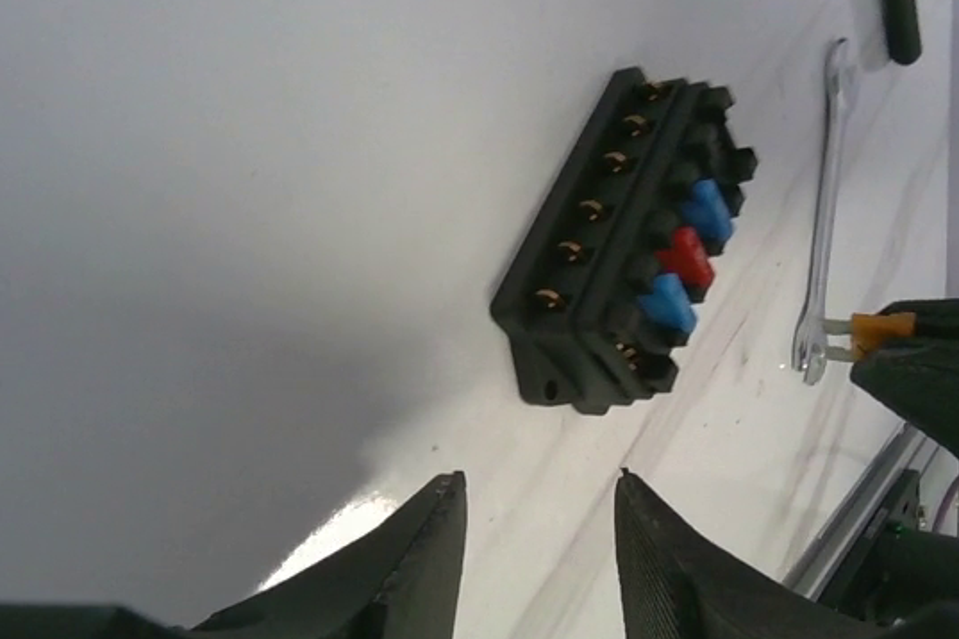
What is the depth gap between the gripper fingertips and the wrench at (811, 345), along the approach direction only? Use a full sentence.
Answer: The fingertips would draw even with the wrench at (811, 345) after a forward move of 16.1 centimeters.
Is the wrench at (811, 345) on the gripper's right or left side? Use a full sentence.
Answer: With the gripper as reference, the wrench at (811, 345) sits to the right.
